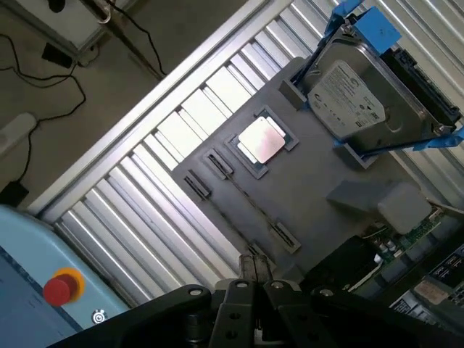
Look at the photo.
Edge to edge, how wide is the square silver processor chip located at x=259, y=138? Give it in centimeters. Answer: 4.3 cm
